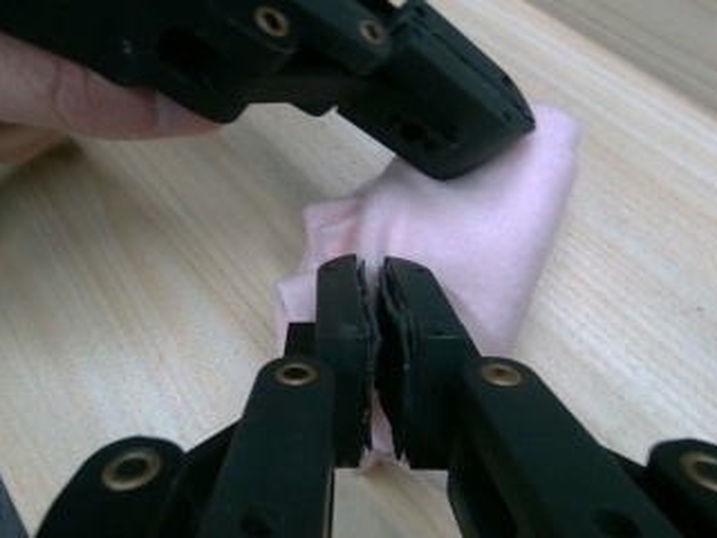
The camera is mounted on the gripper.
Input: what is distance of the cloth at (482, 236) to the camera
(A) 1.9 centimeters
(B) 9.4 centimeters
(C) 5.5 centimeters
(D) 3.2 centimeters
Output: (B)
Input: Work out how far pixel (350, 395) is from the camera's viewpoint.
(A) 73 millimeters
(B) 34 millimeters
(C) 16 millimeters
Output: (A)
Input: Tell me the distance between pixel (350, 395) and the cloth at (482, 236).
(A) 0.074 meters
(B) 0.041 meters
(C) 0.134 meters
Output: (B)
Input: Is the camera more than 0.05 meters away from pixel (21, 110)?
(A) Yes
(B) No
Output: (A)
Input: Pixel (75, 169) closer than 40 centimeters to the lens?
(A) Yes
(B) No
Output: (A)
